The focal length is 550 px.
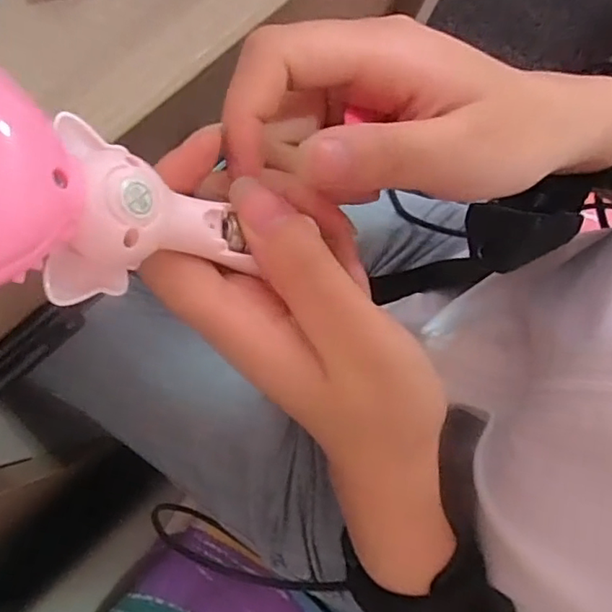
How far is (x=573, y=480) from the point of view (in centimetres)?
19.3

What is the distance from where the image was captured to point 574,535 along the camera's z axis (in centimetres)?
18.6

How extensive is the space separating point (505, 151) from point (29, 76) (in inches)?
8.64

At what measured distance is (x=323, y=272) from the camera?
0.151 meters

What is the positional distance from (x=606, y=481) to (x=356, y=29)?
5.94 inches

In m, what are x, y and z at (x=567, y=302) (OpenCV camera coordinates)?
(0.104, -0.001, 0.249)

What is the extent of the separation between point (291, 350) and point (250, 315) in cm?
1.5

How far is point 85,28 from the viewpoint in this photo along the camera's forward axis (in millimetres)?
268

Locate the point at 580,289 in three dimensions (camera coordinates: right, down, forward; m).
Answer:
(0.108, -0.006, 0.248)

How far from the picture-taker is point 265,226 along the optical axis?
0.500 feet

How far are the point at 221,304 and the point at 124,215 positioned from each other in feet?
0.131

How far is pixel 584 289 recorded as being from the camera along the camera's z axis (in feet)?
0.805

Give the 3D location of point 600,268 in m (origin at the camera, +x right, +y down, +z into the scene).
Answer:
(0.116, -0.015, 0.247)

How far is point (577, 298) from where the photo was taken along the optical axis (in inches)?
9.61

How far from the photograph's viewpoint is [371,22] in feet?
0.531

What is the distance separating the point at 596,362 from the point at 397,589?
0.109 m

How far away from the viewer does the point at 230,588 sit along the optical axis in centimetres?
46.2
